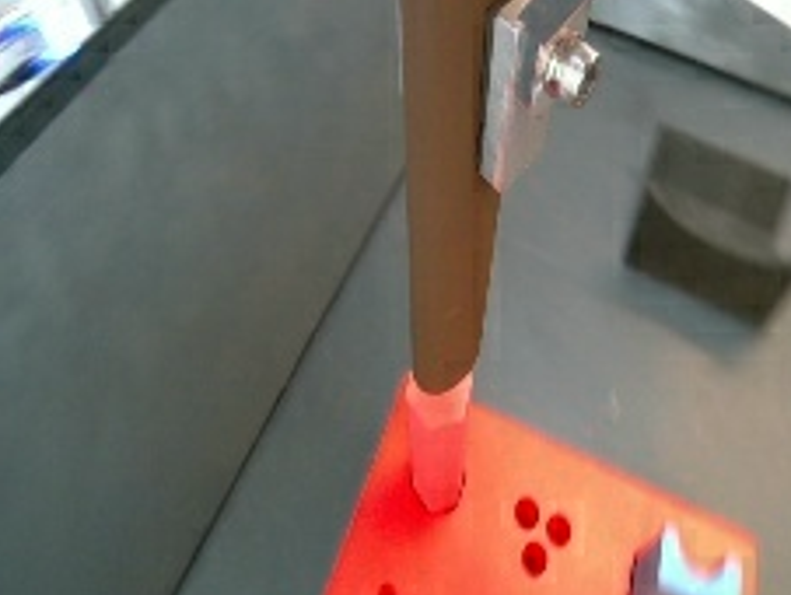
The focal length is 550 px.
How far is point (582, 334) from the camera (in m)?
0.45
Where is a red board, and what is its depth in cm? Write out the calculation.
Pixel: (488, 572)
Edge pixels: (351, 532), (740, 532)
Apparent span = 740 - 351 = 389 px
Real span ≈ 23.5 cm
Distance from the camera = focal length × real span / apparent span = 550 × 23.5 / 389 = 33.2 cm
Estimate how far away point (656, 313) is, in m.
0.46
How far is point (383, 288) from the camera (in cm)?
47.0
